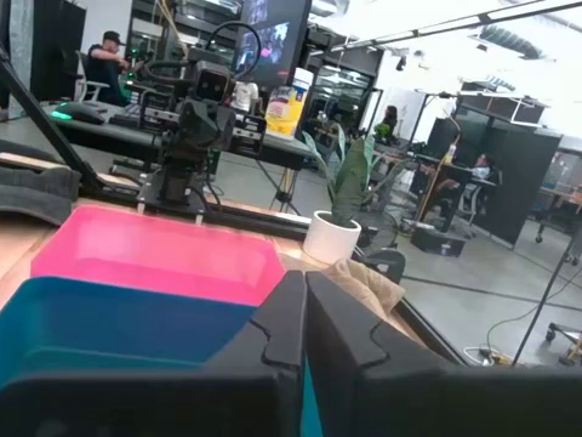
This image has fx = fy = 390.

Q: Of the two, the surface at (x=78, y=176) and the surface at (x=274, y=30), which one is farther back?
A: the surface at (x=274, y=30)
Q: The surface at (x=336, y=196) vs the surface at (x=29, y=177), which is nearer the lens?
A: the surface at (x=29, y=177)
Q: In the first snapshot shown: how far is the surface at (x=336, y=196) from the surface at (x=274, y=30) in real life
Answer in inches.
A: roughly 26.0 in
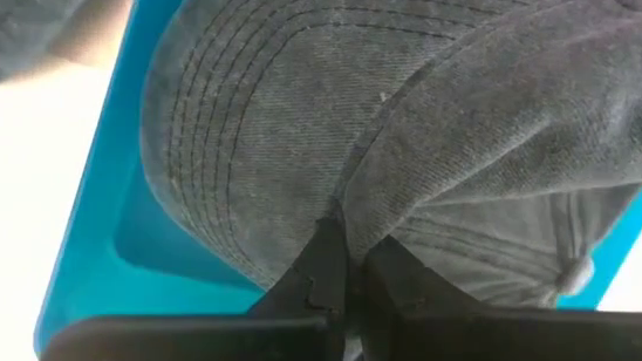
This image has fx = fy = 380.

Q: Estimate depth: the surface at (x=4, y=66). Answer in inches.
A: roughly 5.6 in
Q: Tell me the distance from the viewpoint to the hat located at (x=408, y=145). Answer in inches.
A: roughly 3.8 in
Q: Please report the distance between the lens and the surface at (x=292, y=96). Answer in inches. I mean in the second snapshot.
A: roughly 4.3 in
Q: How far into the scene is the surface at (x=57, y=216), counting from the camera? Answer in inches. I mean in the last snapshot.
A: roughly 7.3 in
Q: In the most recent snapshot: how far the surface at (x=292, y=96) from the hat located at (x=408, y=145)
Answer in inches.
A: roughly 1.4 in
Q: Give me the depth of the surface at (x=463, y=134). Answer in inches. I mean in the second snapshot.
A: roughly 3.6 in
